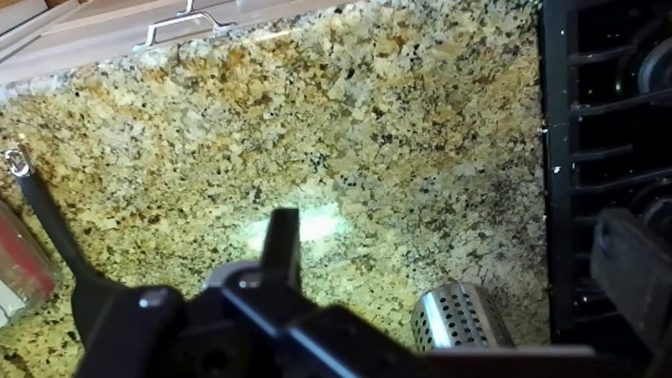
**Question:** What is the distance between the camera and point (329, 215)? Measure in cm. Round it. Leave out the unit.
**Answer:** 68

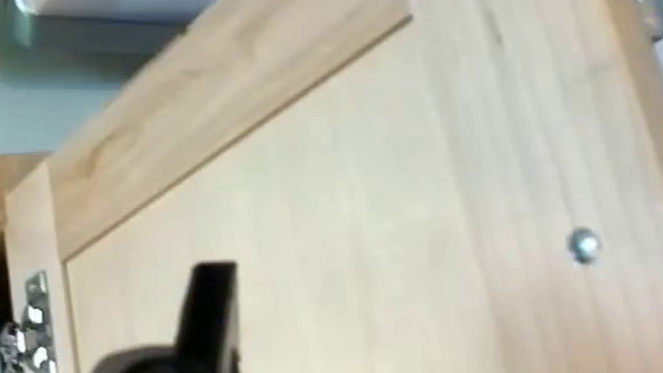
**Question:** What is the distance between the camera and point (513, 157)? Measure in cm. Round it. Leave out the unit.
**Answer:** 23

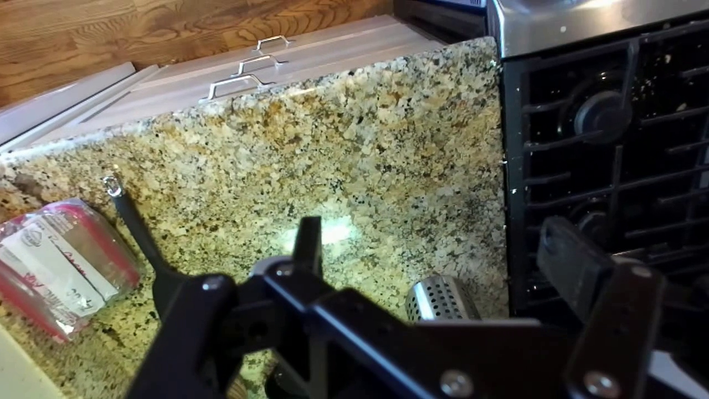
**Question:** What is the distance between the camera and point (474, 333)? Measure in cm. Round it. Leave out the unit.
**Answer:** 9

